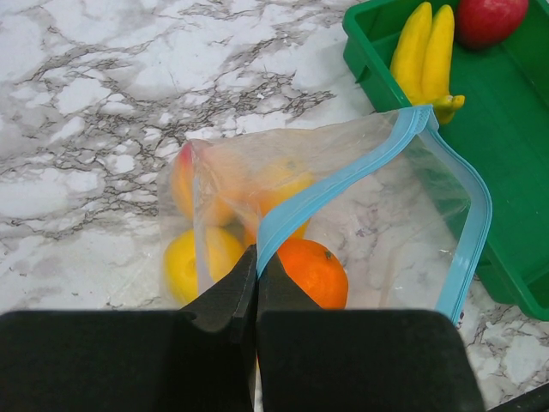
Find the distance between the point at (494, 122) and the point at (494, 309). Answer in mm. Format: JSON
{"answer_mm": 229}
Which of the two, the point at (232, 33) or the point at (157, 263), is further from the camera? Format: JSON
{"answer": "point at (232, 33)"}
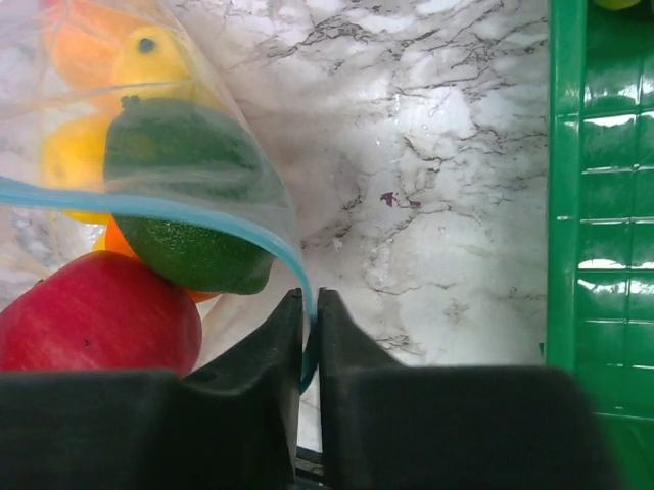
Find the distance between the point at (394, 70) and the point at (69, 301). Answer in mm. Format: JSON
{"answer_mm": 198}
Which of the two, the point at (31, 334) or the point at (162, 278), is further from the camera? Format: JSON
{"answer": "point at (162, 278)"}
